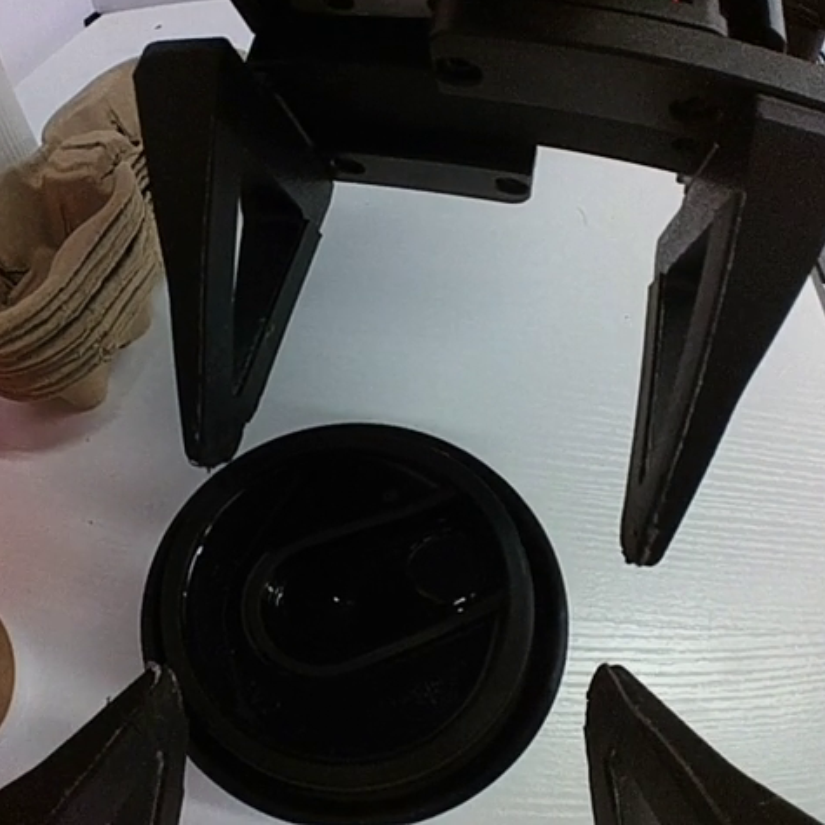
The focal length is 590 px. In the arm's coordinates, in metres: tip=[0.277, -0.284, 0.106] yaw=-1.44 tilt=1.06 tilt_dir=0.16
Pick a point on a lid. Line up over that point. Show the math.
Lid: pixel (355, 599)
Spot straight below the gripper: (389, 705)
Error right in the image ≈ -0.006 m
Error up in the image ≈ 0.019 m
Image right, in the arm's axes = (cos(yaw), sin(yaw)) = (cos(-1.44), sin(-1.44)) = (0.130, -0.991)
Image up, in the arm's axes = (-sin(yaw), cos(yaw)) = (0.991, 0.130)
Move = error right × image right + error up × image up = -0.006 × (0.130, -0.991) + 0.019 × (0.991, 0.130) = (0.018, 0.008) m
Goal = tip + move = (0.277, -0.284) + (0.018, 0.008) = (0.295, -0.276) m
Length of the move = √(0.018² + 0.008²) = 0.01970 m
Lined up to begin with (within 0.02 m)? 0.01970 < 0.02, so yes
